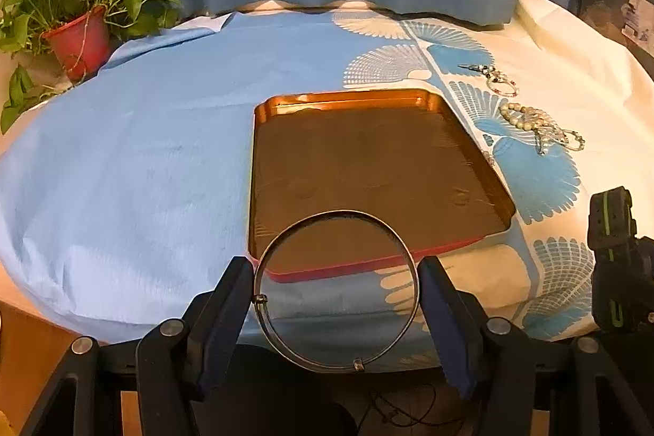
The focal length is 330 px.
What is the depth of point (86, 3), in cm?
43.8
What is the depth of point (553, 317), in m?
0.296
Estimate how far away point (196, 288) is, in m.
0.253
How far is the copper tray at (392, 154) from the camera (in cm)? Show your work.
Physical span ≈ 26.6 cm
Edges: (251, 173), (497, 175)
Span in pixels = √((497 − 251)² + (175 − 173)²) = 246 px
Distance = focal length × physical span / span in pixels = 330 × 26.6 / 246 = 35.7 cm
